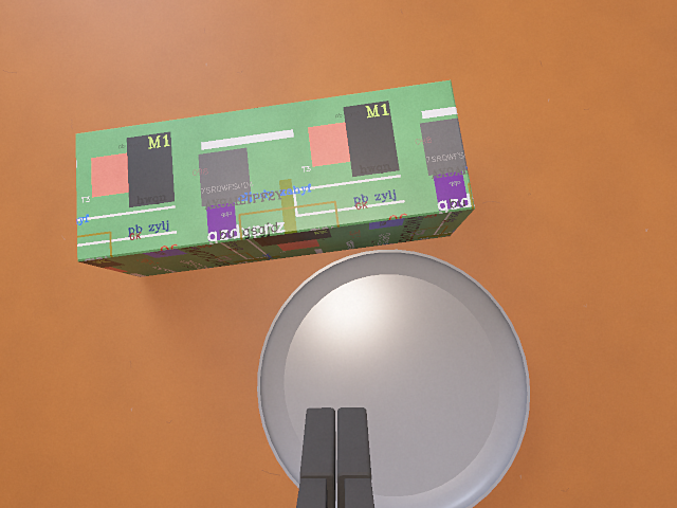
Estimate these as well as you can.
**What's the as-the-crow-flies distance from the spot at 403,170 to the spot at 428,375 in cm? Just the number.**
10.8

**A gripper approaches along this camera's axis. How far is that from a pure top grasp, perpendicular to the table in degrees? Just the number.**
11

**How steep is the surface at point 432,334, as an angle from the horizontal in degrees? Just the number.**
0

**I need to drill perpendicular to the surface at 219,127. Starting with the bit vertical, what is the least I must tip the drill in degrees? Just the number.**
0

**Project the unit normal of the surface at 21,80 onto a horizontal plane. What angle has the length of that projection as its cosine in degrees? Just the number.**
90

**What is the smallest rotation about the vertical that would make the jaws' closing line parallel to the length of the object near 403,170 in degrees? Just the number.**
7

